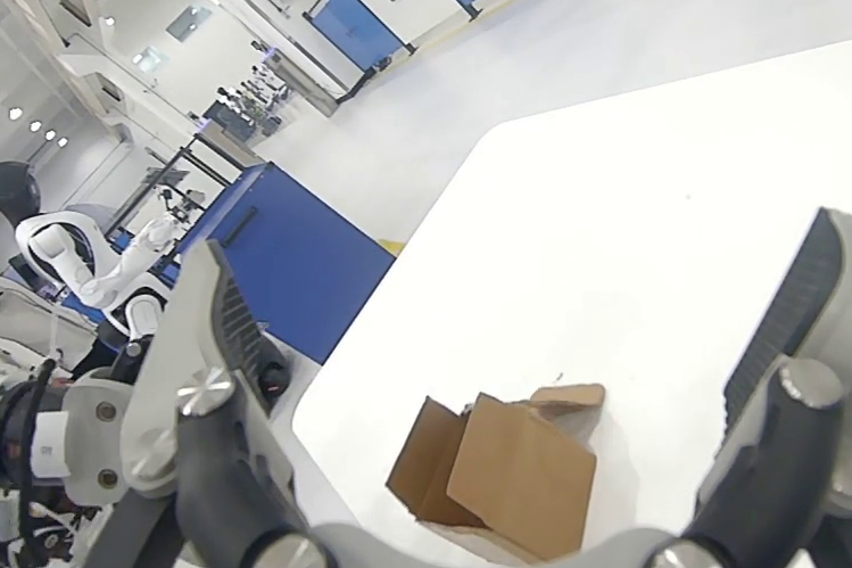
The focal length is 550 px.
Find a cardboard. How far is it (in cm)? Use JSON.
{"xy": [497, 480], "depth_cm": 35.2}
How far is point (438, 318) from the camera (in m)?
0.679
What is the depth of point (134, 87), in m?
5.914
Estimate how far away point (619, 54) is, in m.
2.430
